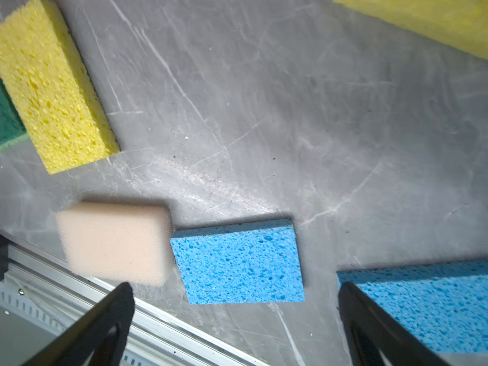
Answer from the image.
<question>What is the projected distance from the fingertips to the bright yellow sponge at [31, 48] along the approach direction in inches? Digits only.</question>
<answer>5.4</answer>
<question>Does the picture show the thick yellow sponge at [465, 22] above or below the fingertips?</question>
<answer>above</answer>
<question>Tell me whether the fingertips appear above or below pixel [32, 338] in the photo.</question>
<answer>above</answer>
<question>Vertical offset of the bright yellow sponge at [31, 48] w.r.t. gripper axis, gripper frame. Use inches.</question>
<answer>3.9 up</answer>
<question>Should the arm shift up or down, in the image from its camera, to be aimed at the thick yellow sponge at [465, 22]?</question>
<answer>up</answer>
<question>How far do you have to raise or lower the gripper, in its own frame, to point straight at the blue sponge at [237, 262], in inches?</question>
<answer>2.9 down</answer>
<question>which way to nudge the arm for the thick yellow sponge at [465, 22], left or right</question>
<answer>right</answer>
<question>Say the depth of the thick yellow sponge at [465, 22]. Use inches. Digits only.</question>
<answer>5.1</answer>
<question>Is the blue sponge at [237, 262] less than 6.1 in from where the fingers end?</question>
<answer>yes</answer>
